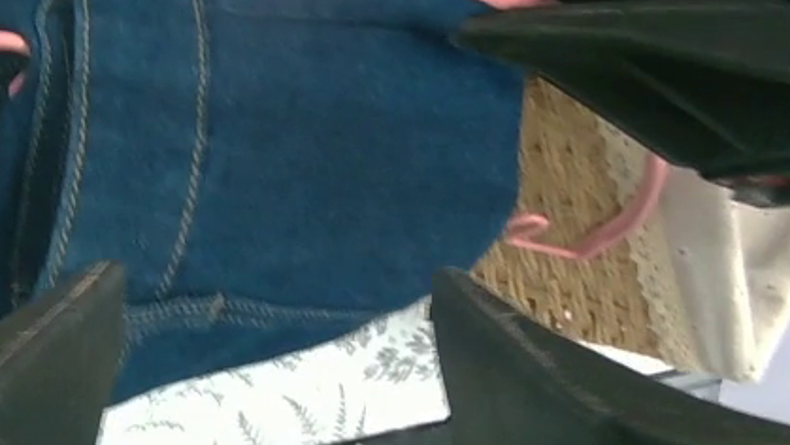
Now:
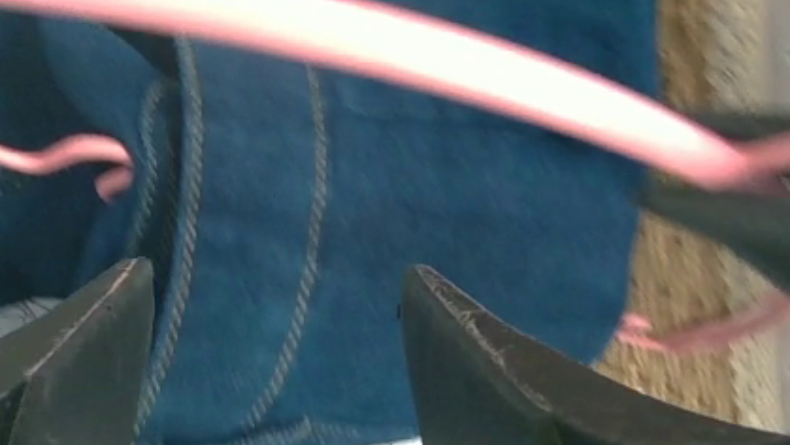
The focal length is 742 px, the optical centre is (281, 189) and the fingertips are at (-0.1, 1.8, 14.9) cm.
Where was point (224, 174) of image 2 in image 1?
[111, 54]
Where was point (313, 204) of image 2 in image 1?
[199, 85]
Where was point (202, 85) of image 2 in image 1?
out of view
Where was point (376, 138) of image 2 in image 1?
[253, 33]
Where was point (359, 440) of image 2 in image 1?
[275, 322]
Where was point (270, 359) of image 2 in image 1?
[172, 221]
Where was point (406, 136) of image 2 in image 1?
[281, 32]
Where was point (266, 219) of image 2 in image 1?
[154, 94]
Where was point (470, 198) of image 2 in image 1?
[346, 85]
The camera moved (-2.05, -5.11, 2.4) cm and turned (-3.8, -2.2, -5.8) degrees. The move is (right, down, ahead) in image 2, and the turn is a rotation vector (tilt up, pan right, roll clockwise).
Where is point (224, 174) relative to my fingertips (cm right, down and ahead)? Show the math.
Same point in image 1: (111, 54)
Lens distortion: small
With the camera's turn undone = (111, 54) rotated by (3.8, 2.2, 5.8) degrees = (155, -11)
Disparity in y = -11 - 174 = -185 px
Pixels from centre = -11 - 189 = -200 px
Depth = (focal length × move down - pixels from centre × move ahead) / disparity = (742 × (-5.11) - (-200) × 2.4) / (-185) = (-3791.62 - (-480)) / (-185) = -3311.62 / (-185) = 17.9 cm
Right of the camera = (x - centre x) × depth / focal length = (224 - 281) × 17.9 / 742 = -1.4 cm
Down from the camera = (y - centre y) × depth / focal length = (174 - 189) × 17.9 / 742 = -0.4 cm
Offset = (right, down, depth) - fingertips = (-1.4, -0.4, 17.9) - (-0.1, 1.8, 14.9) = (-1.3, -2.2, 3.0) cm
Is that point where the fingertips would close? no
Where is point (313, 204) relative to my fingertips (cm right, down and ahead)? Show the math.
Same point in image 1: (199, 85)
Lens distortion: small
With the camera's turn undone = (199, 85) rotated by (3.8, 2.2, 5.8) degrees = (240, 28)
Disparity in y = 28 - 204 = -176 px
Pixels from centre = 28 - 189 = -161 px
Depth = (focal length × move down - pixels from centre × move ahead) / disparity = (742 × (-5.11) - (-161) × 2.4) / (-176) = (-3791.62 - (-386.4)) / (-176) = -3405.22 / (-176) = 19.3 cm
Right of the camera = (x - centre x) × depth / focal length = (313 - 281) × 19.3 / 742 = 0.8 cm
Down from the camera = (y - centre y) × depth / focal length = (204 - 189) × 19.3 / 742 = 0.4 cm
Offset = (right, down, depth) - fingertips = (0.8, 0.4, 19.3) - (-0.1, 1.8, 14.9) = (0.9, -1.4, 4.4) cm
Is that point where the fingertips would close? no
